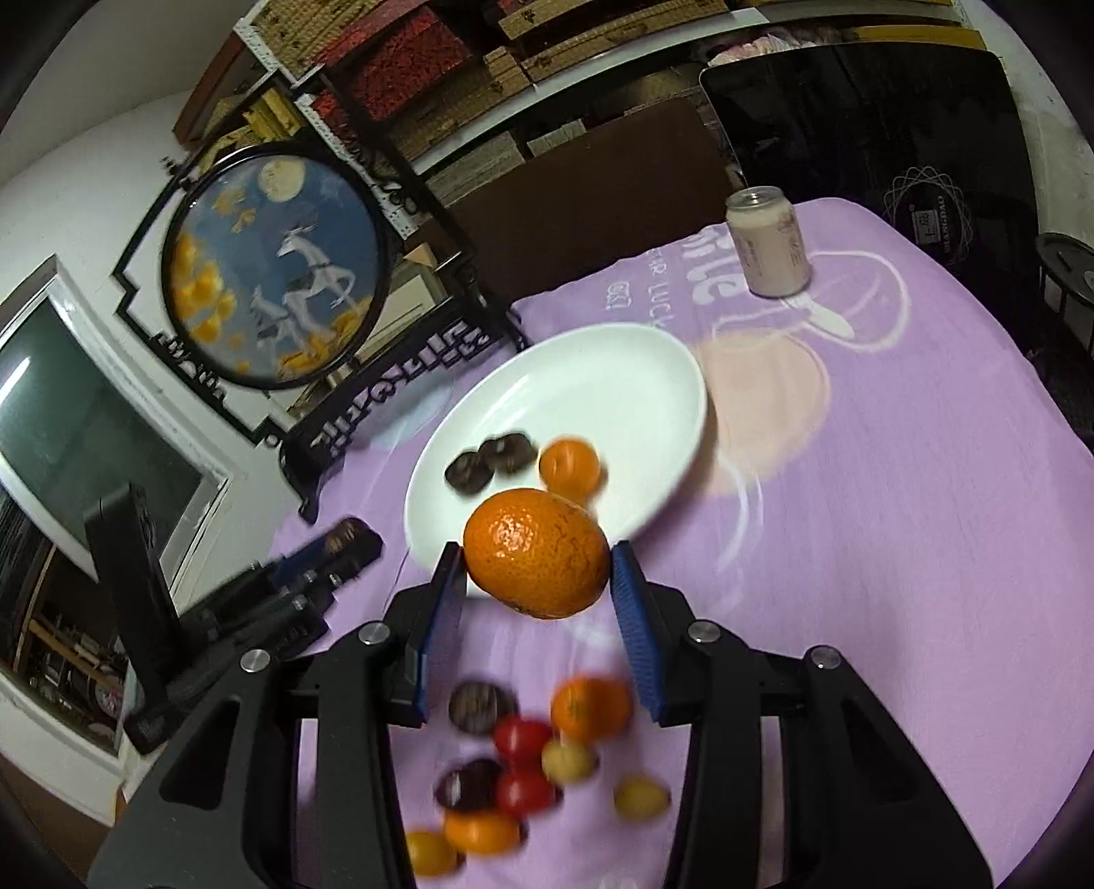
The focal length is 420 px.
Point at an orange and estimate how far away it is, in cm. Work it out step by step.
Location: (533, 548)
Edge pixels: (470, 516), (602, 589)
Apparent size = √((602 − 470)² + (589 − 516)²) = 151 px
Physical size ≈ 4.2 cm
Depth = focal length × physical size ÷ apparent size = 420 × 4.2 ÷ 151 = 11.7 cm
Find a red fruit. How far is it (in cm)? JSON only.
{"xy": [526, 791], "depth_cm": 15.1}
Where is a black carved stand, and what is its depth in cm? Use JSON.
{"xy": [472, 319], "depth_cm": 49.0}
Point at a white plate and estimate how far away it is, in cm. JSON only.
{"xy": [621, 387], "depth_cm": 33.9}
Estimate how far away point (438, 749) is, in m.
0.211
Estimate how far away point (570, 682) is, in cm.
18.4
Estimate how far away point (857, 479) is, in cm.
18.5
